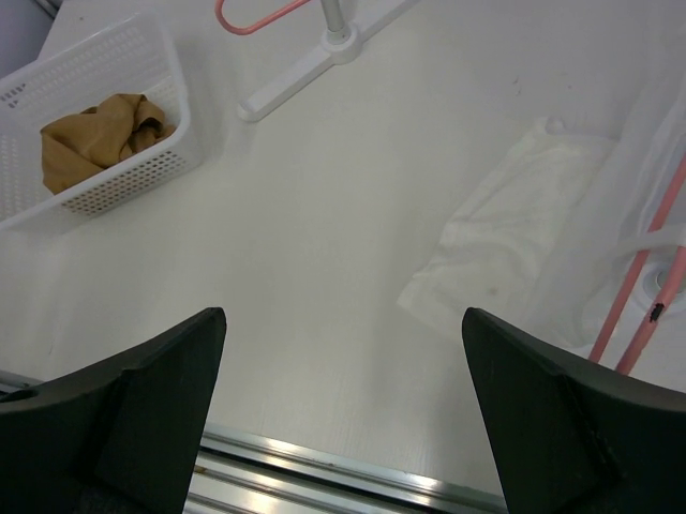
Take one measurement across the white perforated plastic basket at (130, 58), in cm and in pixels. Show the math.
True size ≈ 24.7 cm
Edges: (50, 59), (118, 203)
Size in pixels = sqrt((118 - 50)^2 + (203 - 59)^2) = 159 px
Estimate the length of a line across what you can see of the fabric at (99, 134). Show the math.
True size ≈ 17.7 cm
Edges: (42, 164), (157, 106)
Size in pixels = sqrt((157 - 42)^2 + (164 - 106)^2) = 129 px
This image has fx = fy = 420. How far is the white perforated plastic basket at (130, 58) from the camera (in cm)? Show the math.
Distance = focal length * true size / size in pixels = 420 * 24.7 / 159 = 65.2 cm
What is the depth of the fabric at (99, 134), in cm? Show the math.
Distance = focal length * true size / size in pixels = 420 * 17.7 / 129 = 57.6 cm
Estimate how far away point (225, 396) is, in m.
0.515
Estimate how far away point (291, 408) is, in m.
0.493
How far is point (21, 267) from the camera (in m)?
0.653
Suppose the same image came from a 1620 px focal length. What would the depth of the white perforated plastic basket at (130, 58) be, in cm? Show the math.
Distance = focal length * true size / size in pixels = 1620 * 24.7 / 159 = 251.7 cm
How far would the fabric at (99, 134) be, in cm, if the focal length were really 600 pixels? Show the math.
Distance = focal length * true size / size in pixels = 600 * 17.7 / 129 = 82.3 cm
